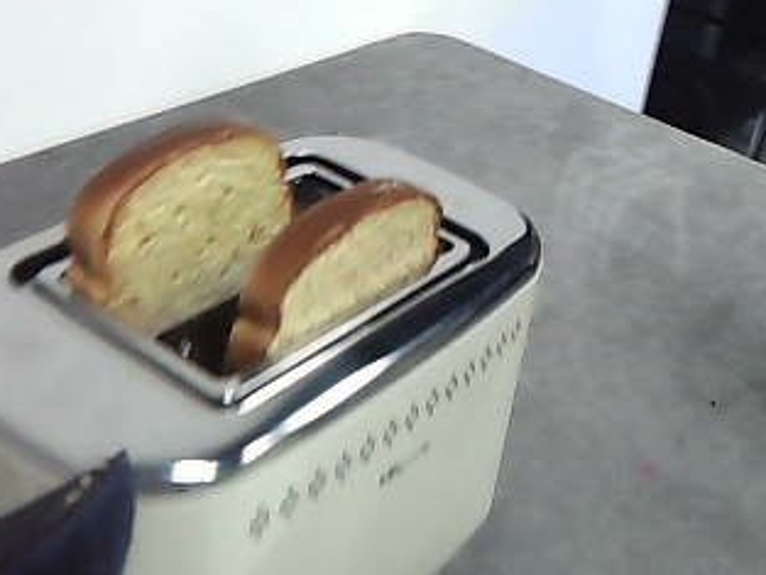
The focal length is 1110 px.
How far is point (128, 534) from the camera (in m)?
0.128
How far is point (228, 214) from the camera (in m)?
0.464
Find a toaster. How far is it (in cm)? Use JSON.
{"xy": [307, 485], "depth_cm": 39.9}
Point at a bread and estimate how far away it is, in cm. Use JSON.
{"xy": [170, 226], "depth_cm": 43.9}
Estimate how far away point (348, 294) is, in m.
0.430
